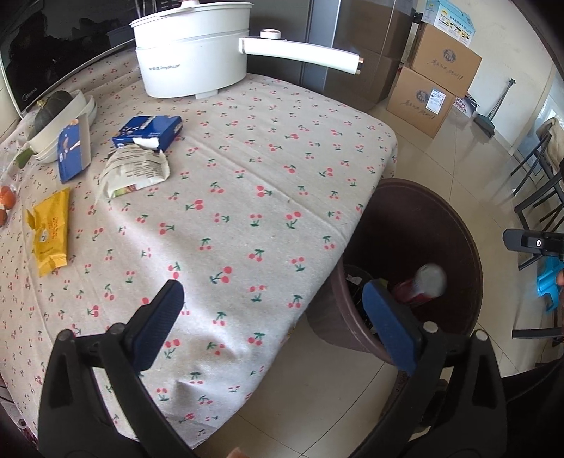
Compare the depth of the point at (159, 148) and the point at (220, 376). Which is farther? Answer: the point at (159, 148)
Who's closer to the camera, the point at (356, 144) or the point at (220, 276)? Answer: the point at (220, 276)
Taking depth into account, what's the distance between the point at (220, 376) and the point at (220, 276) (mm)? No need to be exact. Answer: 79 mm
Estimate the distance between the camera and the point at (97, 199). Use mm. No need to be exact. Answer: 204 mm
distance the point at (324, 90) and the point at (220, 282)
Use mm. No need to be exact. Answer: 506 mm
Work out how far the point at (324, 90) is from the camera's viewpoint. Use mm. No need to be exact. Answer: 456 mm
